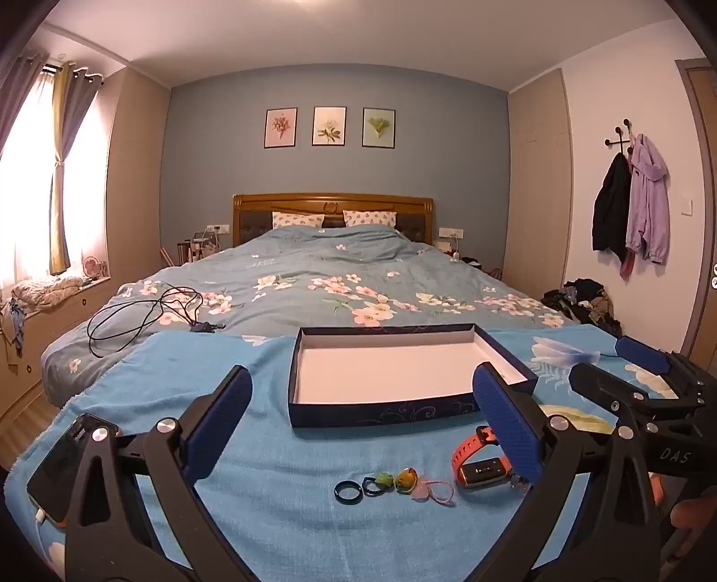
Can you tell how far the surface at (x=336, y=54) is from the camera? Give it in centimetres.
Roughly 181.4 cm.
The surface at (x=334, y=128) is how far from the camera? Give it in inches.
Roughly 85.7 in.
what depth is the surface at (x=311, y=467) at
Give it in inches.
Roughly 7.9 in.
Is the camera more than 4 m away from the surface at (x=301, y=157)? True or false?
False.
